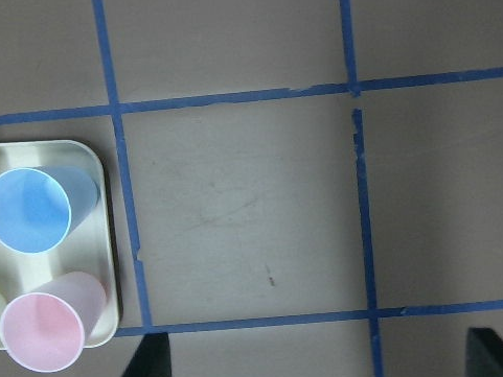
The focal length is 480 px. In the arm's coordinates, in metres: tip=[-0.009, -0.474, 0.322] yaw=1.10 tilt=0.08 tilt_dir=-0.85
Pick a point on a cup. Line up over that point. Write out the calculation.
Cup: pixel (48, 324)
Spot straight below the gripper: (300, 165)
Gap right in the picture ~ -0.237 m
Gap up in the picture ~ -0.139 m
Picture right, in the arm's axes = (cos(yaw), sin(yaw)) = (cos(1.10), sin(1.10)) = (0.454, 0.891)
Picture up, in the arm's axes = (-sin(yaw), cos(yaw)) = (-0.891, 0.454)
Move = gap right * picture right + gap up * picture up = -0.237 * (0.454, 0.891) + (-0.139) * (-0.891, 0.454) = (0.016, -0.274) m
Goal = tip + move = (-0.009, -0.474) + (0.016, -0.274) = (0.007, -0.748) m
Length of the move = sqrt(0.016**2 + (-0.274)**2) = 0.274 m
Lined up to begin with (within 0.02 m)? 0.274 >= 0.02, so no
